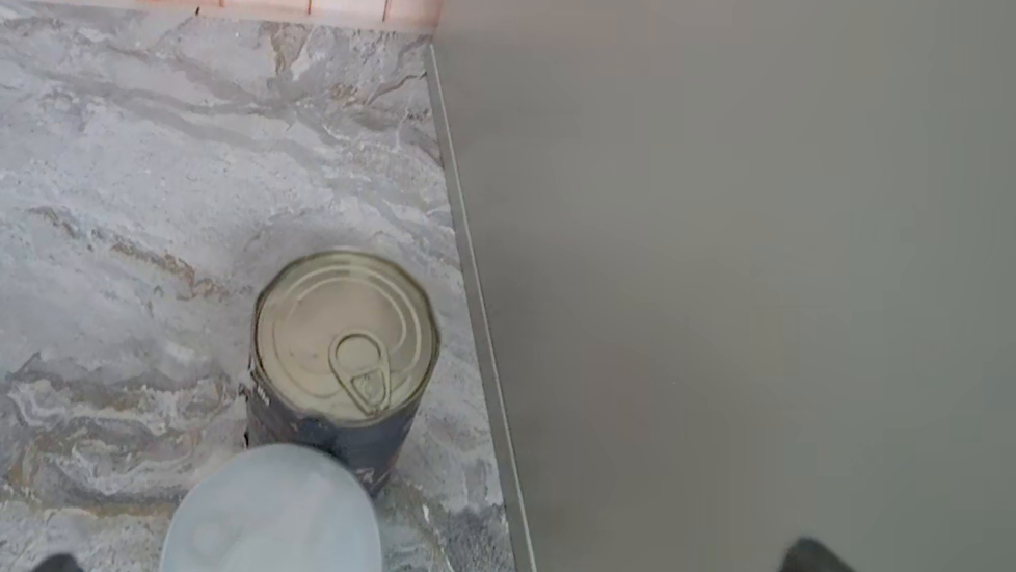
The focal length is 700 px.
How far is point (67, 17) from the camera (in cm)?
50.3
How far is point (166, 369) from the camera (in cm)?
36.1
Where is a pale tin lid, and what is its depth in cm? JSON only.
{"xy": [274, 539], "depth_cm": 24.2}
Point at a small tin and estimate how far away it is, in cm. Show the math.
Location: (343, 335)
Edges: (299, 444), (378, 256)
Size in the image = sqrt((378 - 299)^2 + (444 - 256)^2) = 204 px
Actual size: about 7.7 cm
Depth = focal length * actual size / size in the image = 700 * 7.7 / 204 = 26.4 cm
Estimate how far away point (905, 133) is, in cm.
14.2
